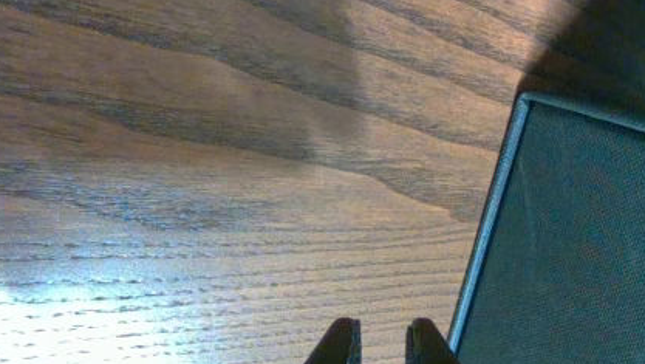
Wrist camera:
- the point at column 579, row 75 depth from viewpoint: 150 millimetres.
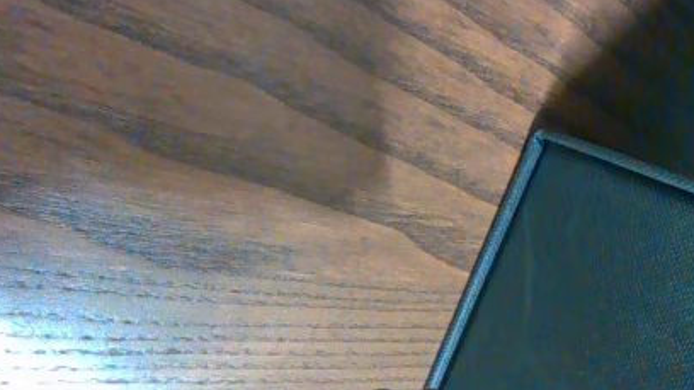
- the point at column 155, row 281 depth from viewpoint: 107 millimetres.
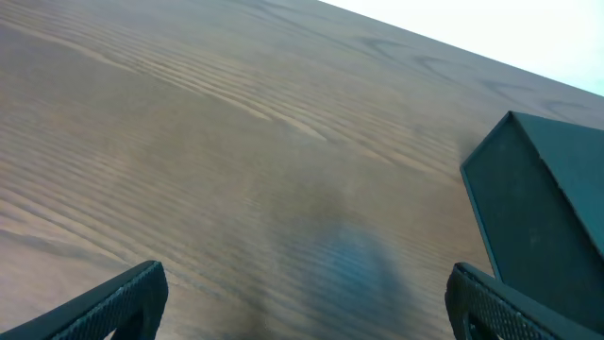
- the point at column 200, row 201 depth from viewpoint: 247 millimetres.
